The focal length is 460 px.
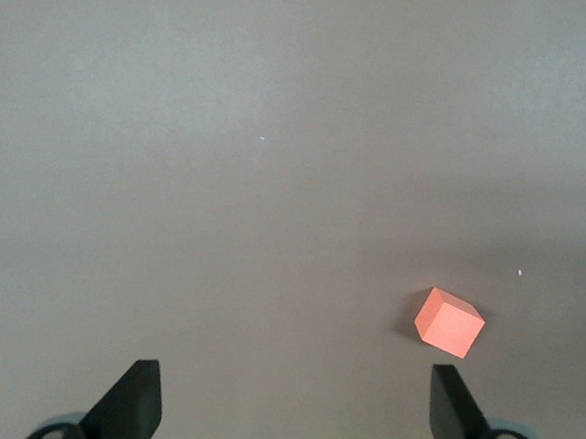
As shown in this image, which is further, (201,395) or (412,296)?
(201,395)

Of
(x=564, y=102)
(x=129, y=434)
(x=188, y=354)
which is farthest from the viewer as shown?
(x=188, y=354)

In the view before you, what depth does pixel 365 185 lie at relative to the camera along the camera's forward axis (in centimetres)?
62.0

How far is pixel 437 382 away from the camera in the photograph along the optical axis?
0.461 ft

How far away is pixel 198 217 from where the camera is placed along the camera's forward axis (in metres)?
0.646

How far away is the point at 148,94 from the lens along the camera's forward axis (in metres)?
0.620

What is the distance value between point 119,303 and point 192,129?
0.272m

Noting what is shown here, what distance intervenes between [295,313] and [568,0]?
550mm

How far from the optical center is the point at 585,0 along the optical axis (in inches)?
21.78

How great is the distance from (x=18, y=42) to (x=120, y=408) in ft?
2.137

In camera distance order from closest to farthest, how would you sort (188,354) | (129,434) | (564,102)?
(129,434) → (564,102) → (188,354)

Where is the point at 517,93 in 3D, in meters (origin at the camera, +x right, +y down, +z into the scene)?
(0.296, -0.166, 0.581)

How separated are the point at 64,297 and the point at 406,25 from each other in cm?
60.5

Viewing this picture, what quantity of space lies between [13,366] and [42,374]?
4.3 cm

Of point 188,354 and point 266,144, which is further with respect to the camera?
point 188,354

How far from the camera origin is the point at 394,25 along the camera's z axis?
578 mm

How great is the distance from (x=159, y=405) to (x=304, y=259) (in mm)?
490

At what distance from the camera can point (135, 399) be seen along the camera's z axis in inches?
5.32

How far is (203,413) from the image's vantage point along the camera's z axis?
0.702 metres

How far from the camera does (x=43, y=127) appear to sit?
25.20 inches

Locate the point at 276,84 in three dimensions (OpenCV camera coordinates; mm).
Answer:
(-20, -177, 605)

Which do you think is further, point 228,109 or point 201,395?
point 201,395

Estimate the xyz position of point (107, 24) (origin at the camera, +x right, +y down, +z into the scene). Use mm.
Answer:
(-240, -254, 608)
